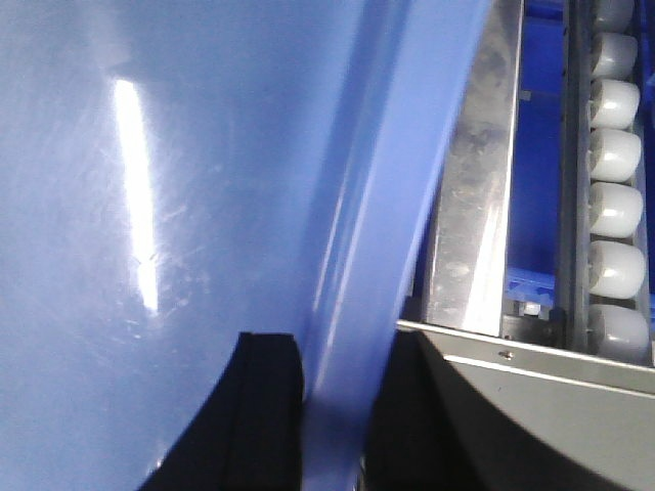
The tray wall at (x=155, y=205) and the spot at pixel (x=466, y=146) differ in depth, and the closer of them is the tray wall at (x=155, y=205).
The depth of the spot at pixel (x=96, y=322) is 6.7 inches.
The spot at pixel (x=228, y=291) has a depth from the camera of 6.7 inches.
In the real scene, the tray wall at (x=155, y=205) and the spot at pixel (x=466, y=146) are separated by 6.4 inches, point to point.
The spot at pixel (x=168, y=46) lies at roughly 6.8 inches from the camera.
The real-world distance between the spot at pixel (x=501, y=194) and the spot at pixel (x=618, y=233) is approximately 3.0 inches.
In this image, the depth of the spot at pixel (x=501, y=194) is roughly 9.9 inches.
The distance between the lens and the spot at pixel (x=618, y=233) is 10.8 inches.
